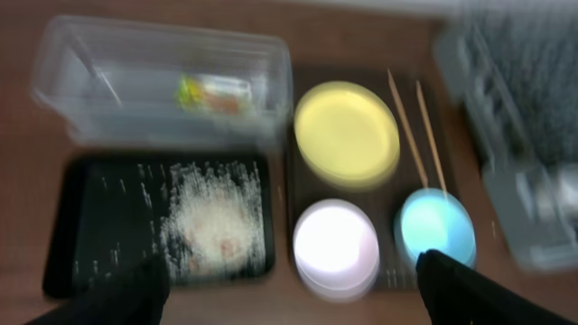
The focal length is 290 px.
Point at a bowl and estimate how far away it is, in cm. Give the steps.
Pixel: (336, 247)
Opposite edges: (293, 250), (378, 250)
Size in pixels = 378 - 293 = 85 px
Real size ~ 12.0 cm
Distance from the camera = focal length * real size / size in pixels = 290 * 12.0 / 85 = 40.9 cm
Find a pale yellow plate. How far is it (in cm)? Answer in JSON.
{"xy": [346, 126], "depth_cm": 51.8}
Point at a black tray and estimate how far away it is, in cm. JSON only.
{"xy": [107, 227], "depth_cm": 39.4}
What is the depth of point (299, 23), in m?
0.59
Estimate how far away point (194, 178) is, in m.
0.44
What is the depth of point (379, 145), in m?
0.51
